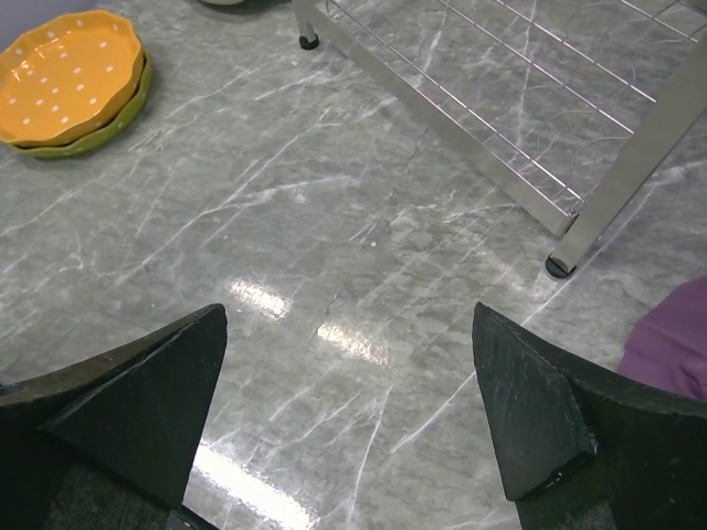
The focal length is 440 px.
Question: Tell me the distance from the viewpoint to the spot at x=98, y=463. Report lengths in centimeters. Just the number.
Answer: 7.9

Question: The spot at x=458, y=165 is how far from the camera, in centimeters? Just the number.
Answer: 42.2

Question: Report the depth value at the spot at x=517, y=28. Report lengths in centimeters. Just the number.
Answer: 48.9

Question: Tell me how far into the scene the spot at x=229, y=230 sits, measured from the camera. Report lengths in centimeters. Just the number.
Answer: 41.9

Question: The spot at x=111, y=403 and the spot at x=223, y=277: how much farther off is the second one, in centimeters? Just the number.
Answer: 31.5

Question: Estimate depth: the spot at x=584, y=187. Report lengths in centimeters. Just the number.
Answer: 39.8

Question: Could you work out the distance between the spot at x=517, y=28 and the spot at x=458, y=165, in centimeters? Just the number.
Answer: 20.2

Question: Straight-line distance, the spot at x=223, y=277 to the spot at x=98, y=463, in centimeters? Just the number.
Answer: 33.0

